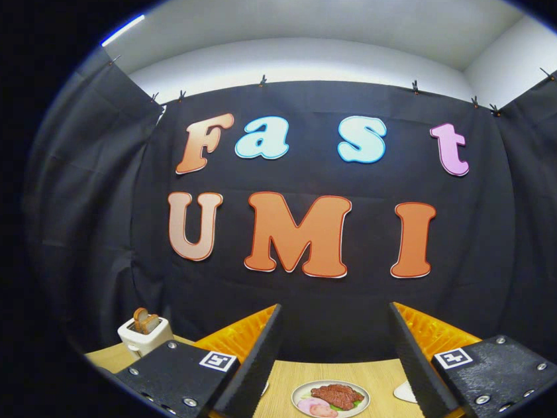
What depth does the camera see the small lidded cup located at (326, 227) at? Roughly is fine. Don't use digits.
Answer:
Not in frame
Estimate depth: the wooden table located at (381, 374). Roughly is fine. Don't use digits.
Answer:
Forty-three centimetres
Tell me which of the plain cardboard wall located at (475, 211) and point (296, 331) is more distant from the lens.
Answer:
Can't see any plain cardboard wall
